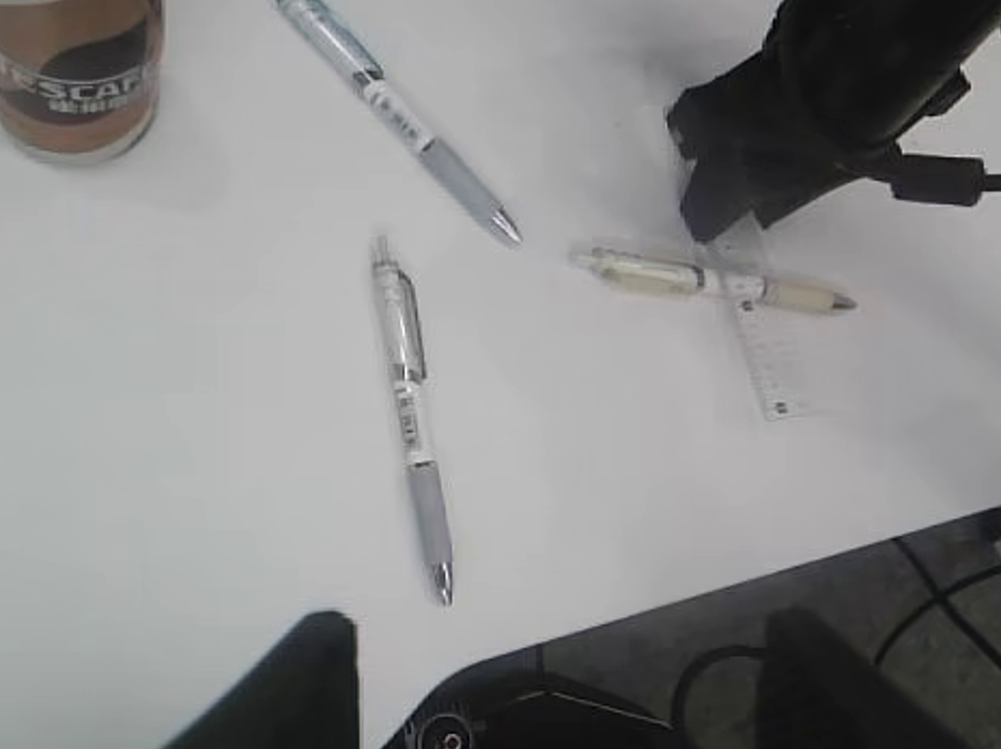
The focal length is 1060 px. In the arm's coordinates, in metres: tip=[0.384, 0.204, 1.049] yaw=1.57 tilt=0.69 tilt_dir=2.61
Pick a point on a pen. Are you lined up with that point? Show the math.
Pen: pixel (304, 9)
Going straight down, the gripper lands at: (241, 649)
Error right in the image ≈ 0.009 m
Error up in the image ≈ 0.256 m
Image right, in the arm's axes = (cos(yaw), sin(yaw)) = (cos(1.57), sin(1.57)) = (0.001, 1.000)
Image up, in the arm's axes = (-sin(yaw), cos(yaw)) = (-1.000, 0.001)
Move = error right × image right + error up × image up = 0.009 × (0.001, 1.000) + 0.256 × (-1.000, 0.001) = (-0.256, 0.009) m
New position = tip + move = (0.384, 0.204) + (-0.256, 0.009) = (0.128, 0.213) m
Length of the move = √((-0.256)² + 0.009²) = 0.256 m
Lined up (within 0.02 m)? 0.256 ≥ 0.02, so no
